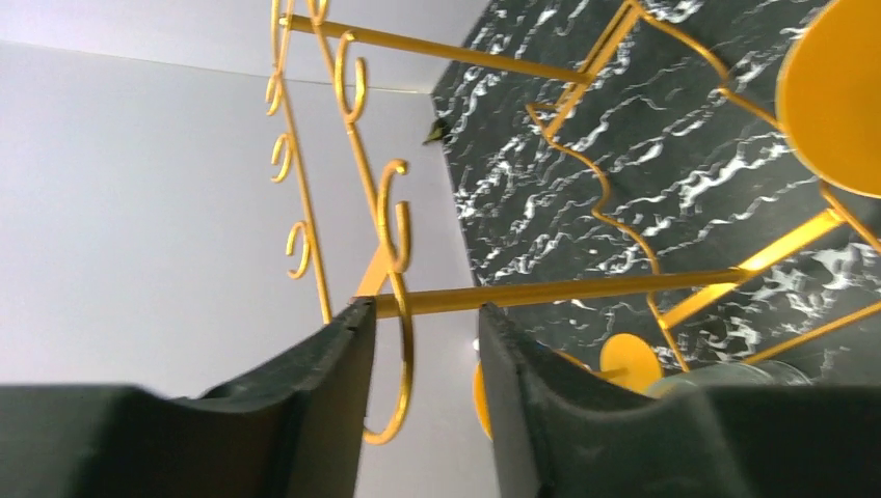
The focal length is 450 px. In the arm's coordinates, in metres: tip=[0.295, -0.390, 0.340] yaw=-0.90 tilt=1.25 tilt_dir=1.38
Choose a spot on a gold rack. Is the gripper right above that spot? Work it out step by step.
Gold rack: pixel (457, 301)
Where the gripper would land: (859, 266)
Gap right in the image ≈ -0.040 m
Gap up in the image ≈ -0.007 m
Image right, in the arm's axes = (cos(yaw), sin(yaw)) = (cos(-0.90), sin(-0.90)) = (0.622, -0.783)
Image up, in the arm's axes = (-sin(yaw), cos(yaw)) = (0.783, 0.622)
Move = gap right × image right + gap up × image up = -0.040 × (0.622, -0.783) + (-0.007) × (0.783, 0.622) = (-0.030, 0.027) m
Target = tip + move = (0.295, -0.390) + (-0.030, 0.027) = (0.265, -0.363) m
Distance to move = √((-0.030)² + 0.027²) = 0.040 m
Lined up (within 0.02 m)? 0.040 ≥ 0.02, so no
